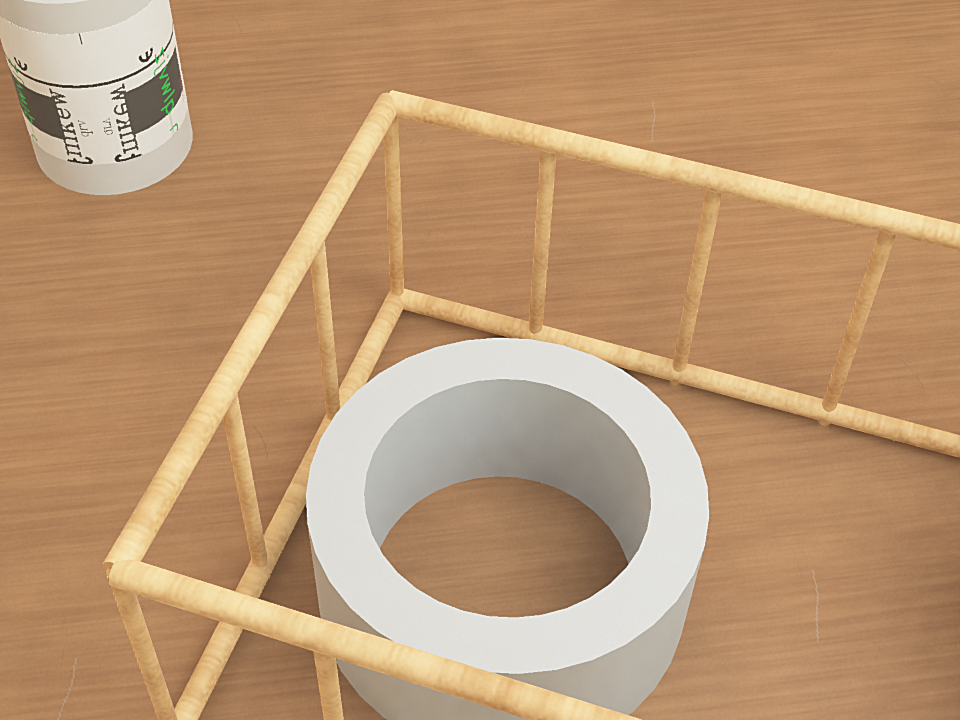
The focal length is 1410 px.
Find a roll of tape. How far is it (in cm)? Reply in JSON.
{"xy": [528, 436], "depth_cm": 41.8}
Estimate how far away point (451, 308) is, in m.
0.469
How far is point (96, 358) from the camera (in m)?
0.462
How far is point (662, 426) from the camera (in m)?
0.389
